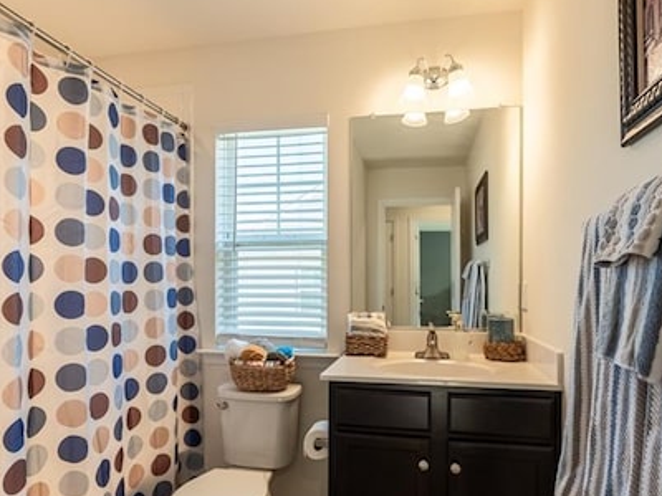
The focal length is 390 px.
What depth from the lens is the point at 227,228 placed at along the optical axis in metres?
2.15

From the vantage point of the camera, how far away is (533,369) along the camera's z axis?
1493 mm

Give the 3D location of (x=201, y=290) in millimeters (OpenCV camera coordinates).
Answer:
(-702, 244, 2142)

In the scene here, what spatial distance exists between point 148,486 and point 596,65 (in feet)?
7.28

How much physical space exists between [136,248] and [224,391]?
751 mm

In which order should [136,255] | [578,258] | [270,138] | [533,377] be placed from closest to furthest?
[578,258], [533,377], [136,255], [270,138]

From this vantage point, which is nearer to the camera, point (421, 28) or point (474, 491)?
point (474, 491)

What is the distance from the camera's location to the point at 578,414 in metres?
0.83

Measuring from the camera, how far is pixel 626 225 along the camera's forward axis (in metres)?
0.64

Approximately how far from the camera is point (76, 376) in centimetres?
134

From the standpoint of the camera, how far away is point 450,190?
1.96 m

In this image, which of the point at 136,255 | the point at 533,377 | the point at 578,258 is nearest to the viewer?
the point at 578,258

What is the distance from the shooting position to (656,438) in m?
0.55

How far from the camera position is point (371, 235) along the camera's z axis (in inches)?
79.5

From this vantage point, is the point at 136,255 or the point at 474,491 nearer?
the point at 474,491

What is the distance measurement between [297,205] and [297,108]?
498 mm

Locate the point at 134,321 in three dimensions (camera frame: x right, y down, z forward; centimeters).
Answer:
(-83, 32, 167)

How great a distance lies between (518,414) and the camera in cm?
126

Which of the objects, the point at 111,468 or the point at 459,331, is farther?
the point at 459,331

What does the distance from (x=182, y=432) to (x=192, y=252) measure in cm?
93

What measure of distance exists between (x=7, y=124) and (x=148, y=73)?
1225mm

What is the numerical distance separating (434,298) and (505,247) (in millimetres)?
408

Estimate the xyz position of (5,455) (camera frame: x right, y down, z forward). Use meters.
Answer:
(-0.94, 0.61, 1.11)
